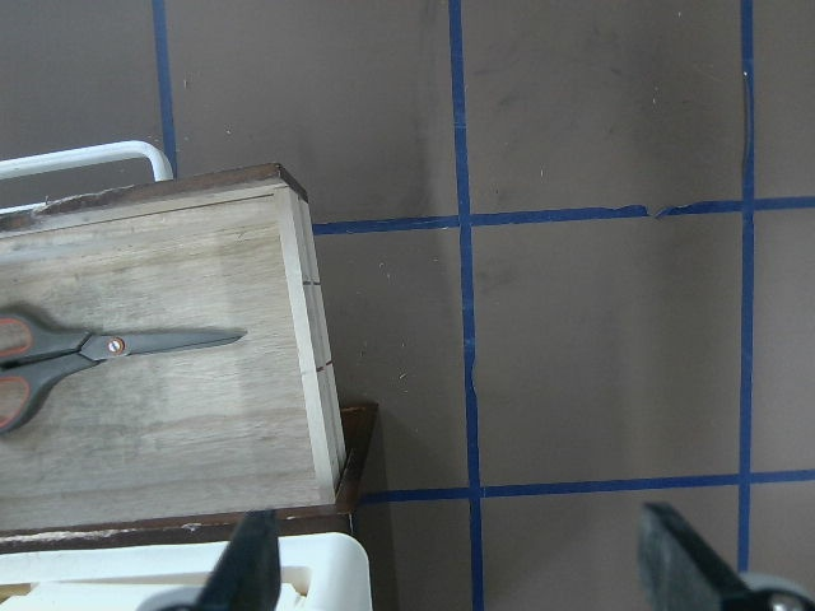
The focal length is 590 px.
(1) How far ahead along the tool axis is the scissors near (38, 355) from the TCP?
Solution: about 21.7 centimetres
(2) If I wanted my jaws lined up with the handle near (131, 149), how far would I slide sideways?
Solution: 17.9 centimetres to the left
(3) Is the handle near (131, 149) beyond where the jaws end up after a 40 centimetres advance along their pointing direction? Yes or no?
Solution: no
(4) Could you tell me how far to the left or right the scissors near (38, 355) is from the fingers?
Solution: 25.2 centimetres to the left
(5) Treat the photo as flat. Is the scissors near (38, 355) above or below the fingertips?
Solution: above
